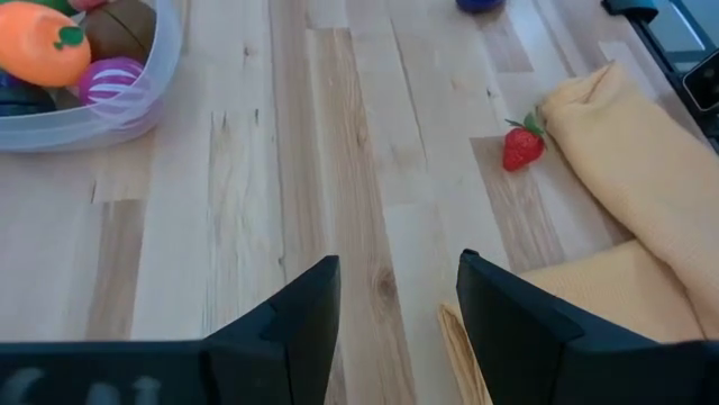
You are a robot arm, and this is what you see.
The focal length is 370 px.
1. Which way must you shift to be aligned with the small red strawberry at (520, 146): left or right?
right
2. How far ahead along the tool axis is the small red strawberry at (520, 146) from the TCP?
193mm
